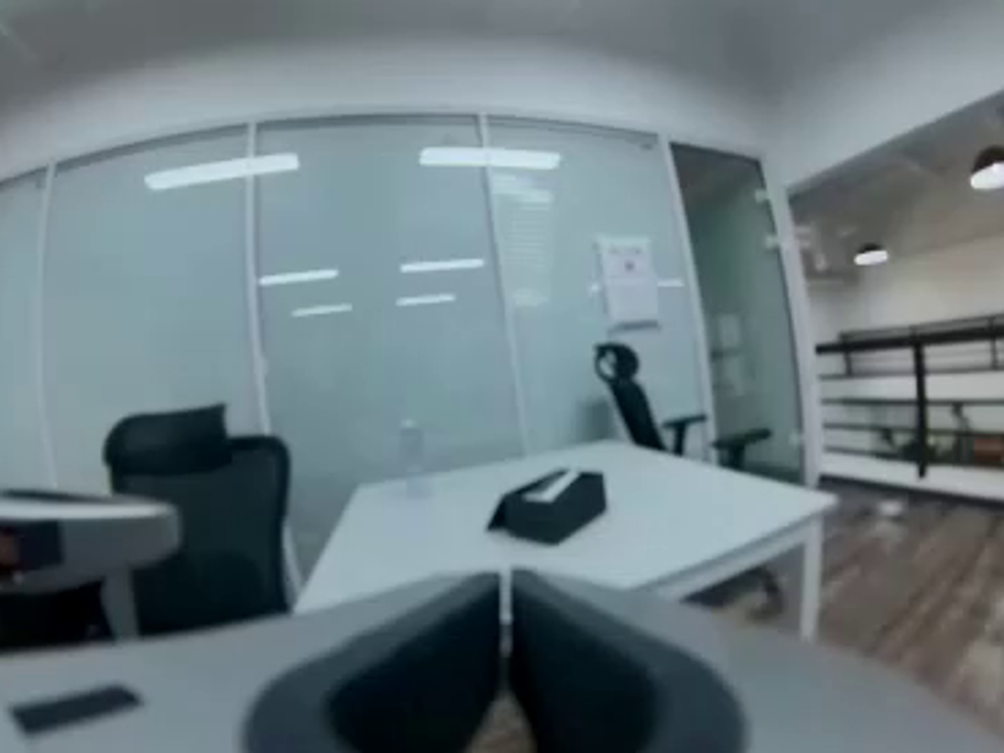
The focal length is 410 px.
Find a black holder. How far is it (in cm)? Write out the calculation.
Pixel: (522, 514)
Edge pixels: (506, 531), (601, 483)
Span in the image = √((601 − 506)² + (531 − 483)²) = 106 px
True span ≈ 22.2 cm
Depth = focal length × true span / span in the image = 410 × 22.2 / 106 = 85.9 cm
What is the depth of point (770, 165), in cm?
241.2
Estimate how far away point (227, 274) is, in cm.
154.7
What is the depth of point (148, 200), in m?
1.447
